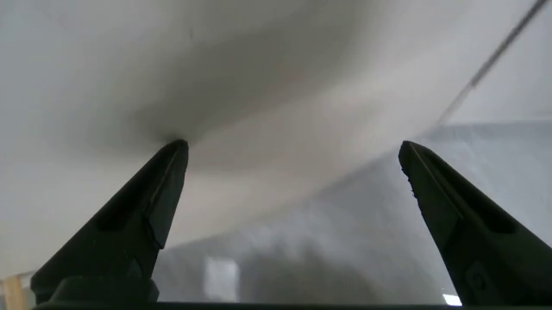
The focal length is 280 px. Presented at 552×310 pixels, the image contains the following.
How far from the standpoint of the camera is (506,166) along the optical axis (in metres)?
0.58

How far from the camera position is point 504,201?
0.58 meters
